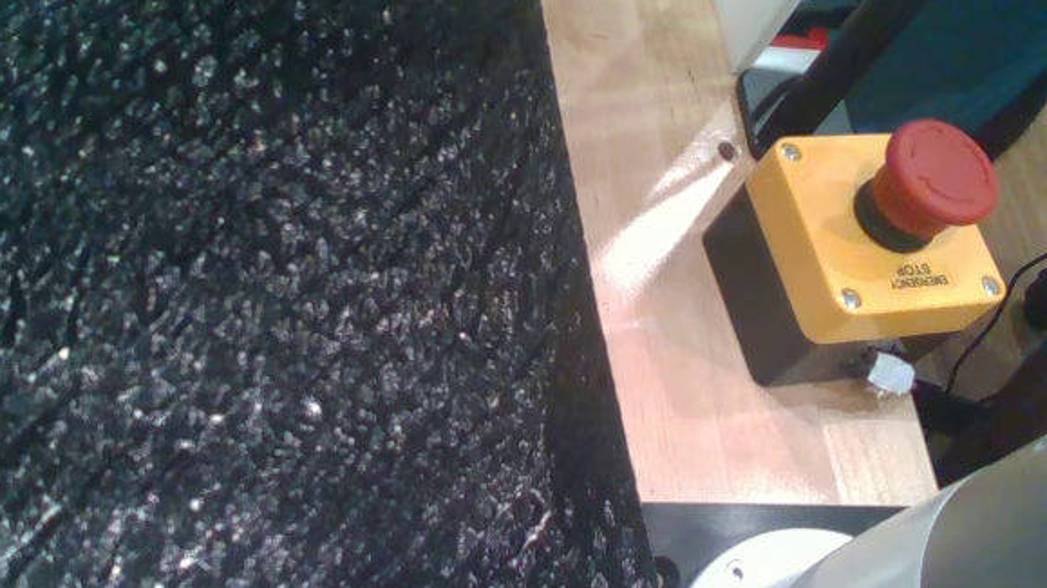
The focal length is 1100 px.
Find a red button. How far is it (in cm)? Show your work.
Position in the image: (935, 180)
Edges: (889, 139), (974, 223)
Size in pixels = sqrt((974 - 889)**2 + (223 - 139)**2) = 120 px
Actual size ~ 3.7 cm
Distance from the camera = focal length * actual size / size in pixels = 1100 * 3.7 / 120 = 33.9 cm
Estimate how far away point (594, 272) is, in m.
0.407
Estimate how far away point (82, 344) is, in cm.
24.2
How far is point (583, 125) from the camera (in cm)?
43.8
